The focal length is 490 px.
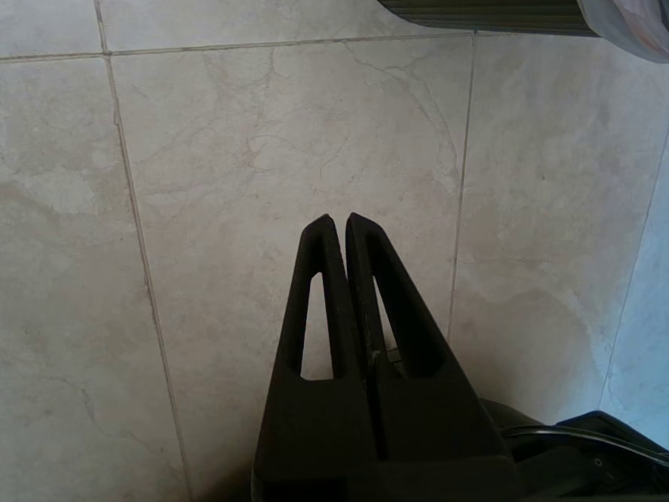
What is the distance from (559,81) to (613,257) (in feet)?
0.831

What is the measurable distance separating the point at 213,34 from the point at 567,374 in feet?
2.017

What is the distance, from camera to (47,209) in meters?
0.336

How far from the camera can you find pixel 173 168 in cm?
36.4

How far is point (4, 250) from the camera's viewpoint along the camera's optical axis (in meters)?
0.333

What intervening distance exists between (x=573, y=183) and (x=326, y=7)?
1.119ft

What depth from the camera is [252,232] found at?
411 millimetres

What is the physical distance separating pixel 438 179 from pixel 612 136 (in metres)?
0.227

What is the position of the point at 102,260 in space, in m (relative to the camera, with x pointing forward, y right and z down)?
(0.365, -0.178, 0.007)

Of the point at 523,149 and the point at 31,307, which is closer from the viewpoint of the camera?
the point at 31,307

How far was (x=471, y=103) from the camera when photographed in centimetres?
46.0

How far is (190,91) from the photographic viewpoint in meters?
0.350

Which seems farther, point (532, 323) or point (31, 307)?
point (532, 323)

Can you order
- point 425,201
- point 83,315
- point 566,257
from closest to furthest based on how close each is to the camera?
point 83,315 → point 425,201 → point 566,257

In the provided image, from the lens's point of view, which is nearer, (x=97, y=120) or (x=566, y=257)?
(x=97, y=120)

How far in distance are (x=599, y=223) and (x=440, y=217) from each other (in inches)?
9.17

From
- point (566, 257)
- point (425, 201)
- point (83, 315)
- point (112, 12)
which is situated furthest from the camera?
point (566, 257)

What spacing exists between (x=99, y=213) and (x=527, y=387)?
56.1 centimetres

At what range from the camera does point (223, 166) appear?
1.246 ft

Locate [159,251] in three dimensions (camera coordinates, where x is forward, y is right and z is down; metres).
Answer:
(0.382, -0.140, 0.000)

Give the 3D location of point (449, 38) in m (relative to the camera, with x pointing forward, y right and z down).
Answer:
(0.426, 0.097, -0.181)

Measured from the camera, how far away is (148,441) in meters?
0.442

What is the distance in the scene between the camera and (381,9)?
1.285 ft
